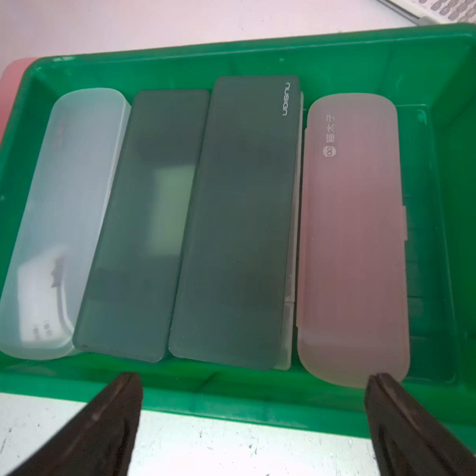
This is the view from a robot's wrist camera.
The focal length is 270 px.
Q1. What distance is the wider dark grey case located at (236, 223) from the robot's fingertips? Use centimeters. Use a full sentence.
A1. From the fingertips, the distance to the wider dark grey case located at (236, 223) comes to 11.7 centimeters.

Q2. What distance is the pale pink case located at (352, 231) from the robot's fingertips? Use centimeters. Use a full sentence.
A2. From the fingertips, the distance to the pale pink case located at (352, 231) comes to 14.3 centimeters.

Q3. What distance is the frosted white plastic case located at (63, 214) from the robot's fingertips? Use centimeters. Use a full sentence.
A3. From the fingertips, the distance to the frosted white plastic case located at (63, 214) comes to 21.8 centimeters.

